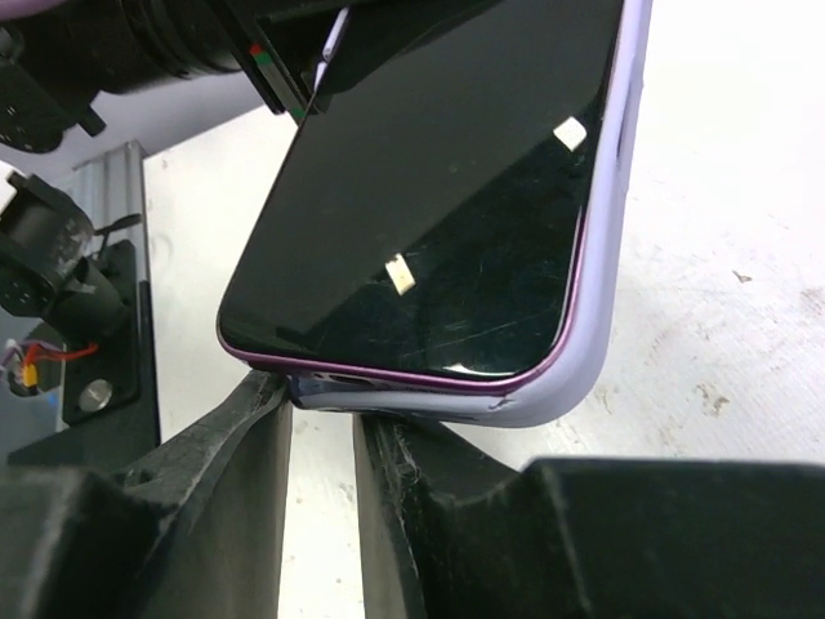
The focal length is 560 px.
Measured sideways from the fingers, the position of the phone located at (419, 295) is 0.7 in to the right.
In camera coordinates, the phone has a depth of 3.5 in.
